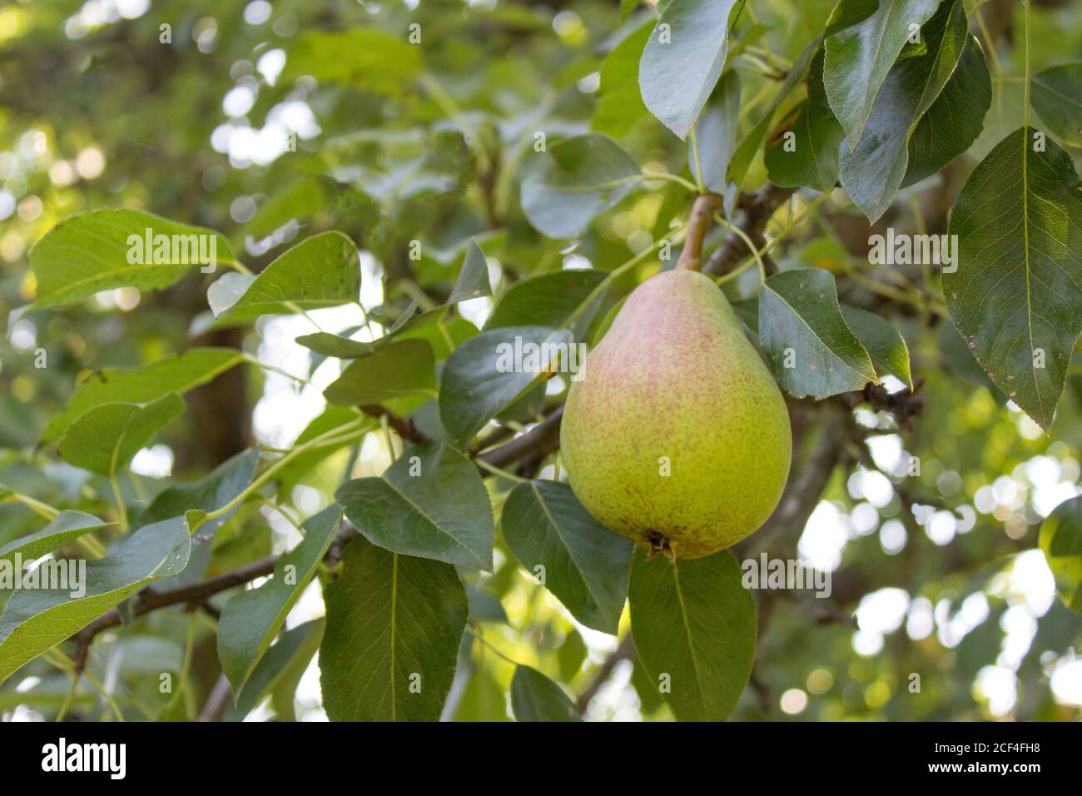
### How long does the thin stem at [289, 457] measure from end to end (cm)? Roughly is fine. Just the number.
7

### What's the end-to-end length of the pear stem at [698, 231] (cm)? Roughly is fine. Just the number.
3

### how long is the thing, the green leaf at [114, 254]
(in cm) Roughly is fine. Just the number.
7

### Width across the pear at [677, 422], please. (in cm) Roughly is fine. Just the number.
7

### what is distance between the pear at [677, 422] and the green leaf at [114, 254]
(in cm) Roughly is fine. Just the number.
24

